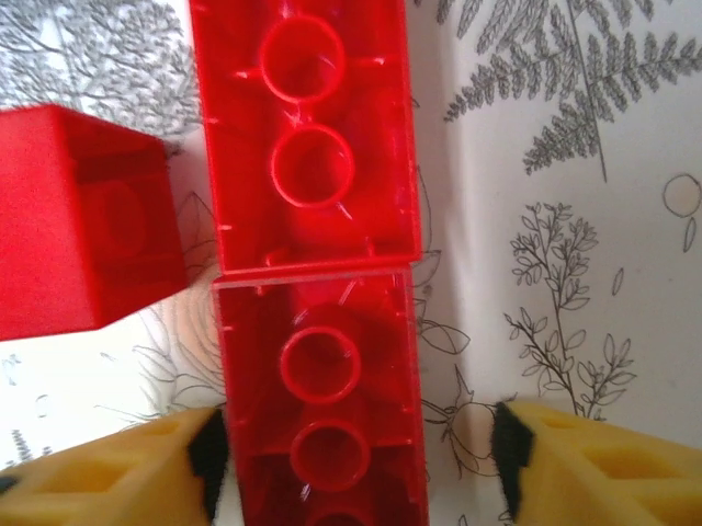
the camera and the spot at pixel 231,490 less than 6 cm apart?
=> no
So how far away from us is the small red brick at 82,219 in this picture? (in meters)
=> Estimated at 0.06 m.
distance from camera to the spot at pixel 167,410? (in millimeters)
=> Estimated at 94 mm.
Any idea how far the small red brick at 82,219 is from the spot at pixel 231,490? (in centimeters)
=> That's roughly 7 cm.
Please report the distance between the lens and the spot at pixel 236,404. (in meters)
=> It's roughly 0.07 m from the lens.
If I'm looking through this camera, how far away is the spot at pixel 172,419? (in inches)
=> The depth is 3 in.
